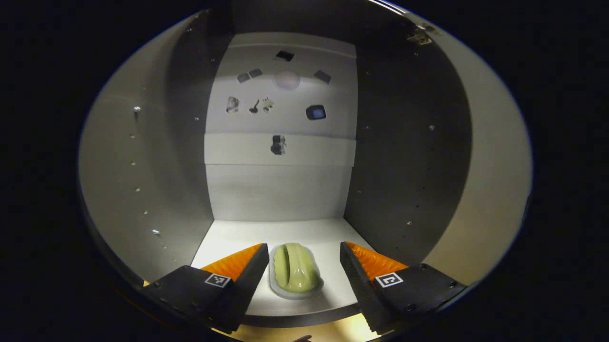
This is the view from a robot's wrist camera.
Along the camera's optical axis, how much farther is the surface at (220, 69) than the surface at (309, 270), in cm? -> 7.7 centimetres
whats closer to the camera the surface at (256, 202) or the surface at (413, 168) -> The surface at (413, 168)
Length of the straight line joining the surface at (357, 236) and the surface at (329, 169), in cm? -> 19.8 centimetres
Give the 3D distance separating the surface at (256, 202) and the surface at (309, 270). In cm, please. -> 23.2 centimetres
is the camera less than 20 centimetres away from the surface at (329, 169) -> Nope
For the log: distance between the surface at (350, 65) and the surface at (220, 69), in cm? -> 34.8 centimetres
